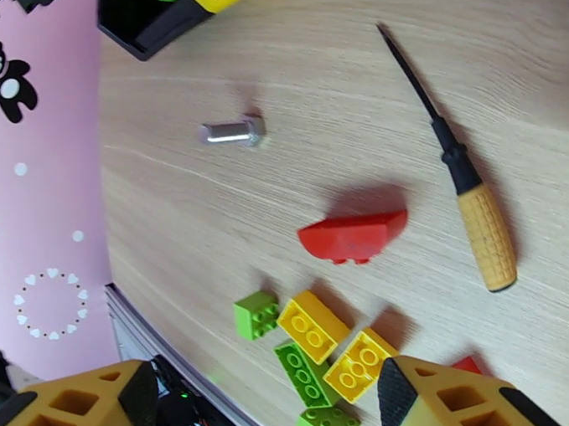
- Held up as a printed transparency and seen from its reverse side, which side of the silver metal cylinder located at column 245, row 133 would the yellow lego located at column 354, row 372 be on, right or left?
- left
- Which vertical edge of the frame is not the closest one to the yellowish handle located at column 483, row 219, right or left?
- left
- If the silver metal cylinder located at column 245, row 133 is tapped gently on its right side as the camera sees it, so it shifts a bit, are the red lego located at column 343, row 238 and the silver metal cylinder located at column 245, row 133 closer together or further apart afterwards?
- further apart
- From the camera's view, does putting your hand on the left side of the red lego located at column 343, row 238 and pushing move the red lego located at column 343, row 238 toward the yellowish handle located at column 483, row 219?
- yes
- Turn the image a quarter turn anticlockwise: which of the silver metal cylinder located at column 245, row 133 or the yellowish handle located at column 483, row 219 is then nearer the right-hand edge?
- the yellowish handle
